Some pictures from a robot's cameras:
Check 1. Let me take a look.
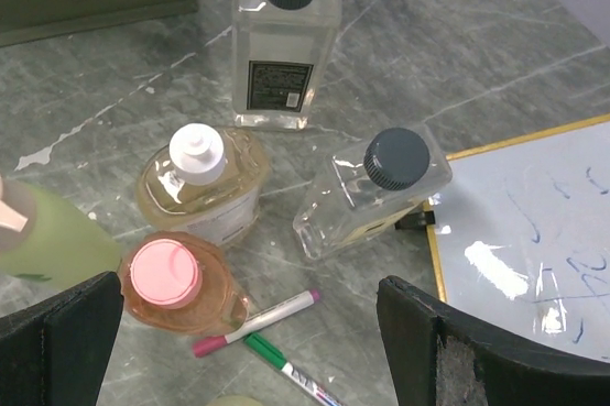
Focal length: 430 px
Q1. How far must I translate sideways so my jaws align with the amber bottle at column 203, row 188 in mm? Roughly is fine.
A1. 34 millimeters left

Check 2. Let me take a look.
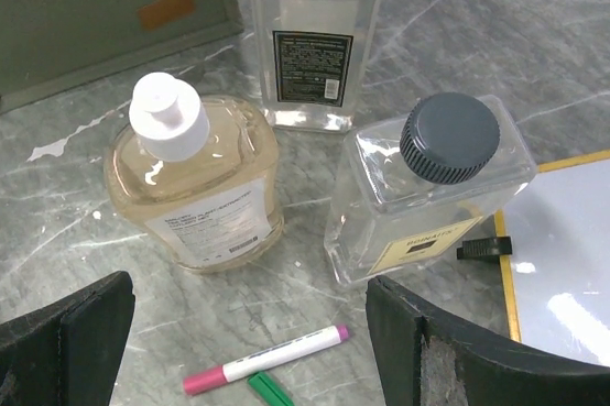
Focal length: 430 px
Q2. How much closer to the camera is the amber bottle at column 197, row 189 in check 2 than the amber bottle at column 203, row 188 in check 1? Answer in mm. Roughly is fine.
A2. 53 millimeters

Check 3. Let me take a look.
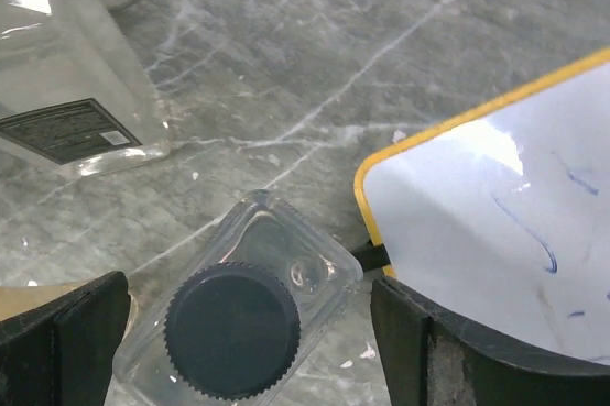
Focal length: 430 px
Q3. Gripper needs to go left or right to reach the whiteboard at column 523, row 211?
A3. right

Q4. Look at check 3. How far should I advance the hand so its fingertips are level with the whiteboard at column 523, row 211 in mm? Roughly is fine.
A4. about 66 millimeters

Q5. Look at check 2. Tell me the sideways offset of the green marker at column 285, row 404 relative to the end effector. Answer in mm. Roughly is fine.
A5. 17 millimeters right

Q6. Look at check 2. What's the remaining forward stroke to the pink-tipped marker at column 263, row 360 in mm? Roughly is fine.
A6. about 41 millimeters

